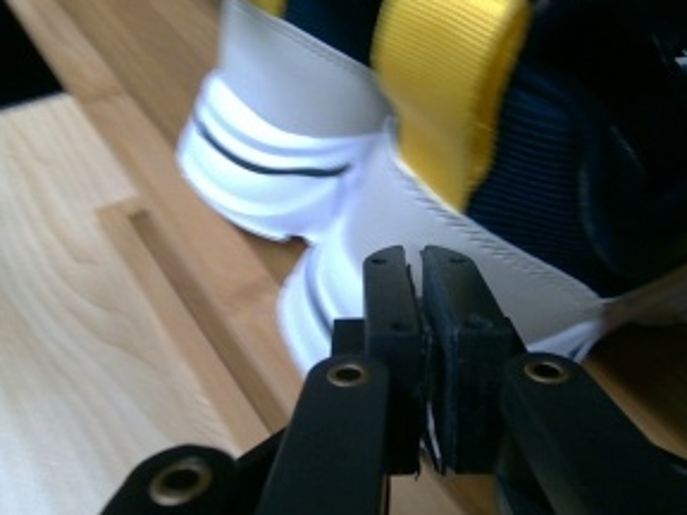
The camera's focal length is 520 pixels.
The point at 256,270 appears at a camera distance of 17.4 cm.
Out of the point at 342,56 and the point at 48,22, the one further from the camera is the point at 48,22.
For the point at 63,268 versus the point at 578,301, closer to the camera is the point at 578,301.
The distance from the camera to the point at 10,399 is 33.7 cm.
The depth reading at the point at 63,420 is 33.0 cm.
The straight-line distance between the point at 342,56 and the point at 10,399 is 31.8 cm.
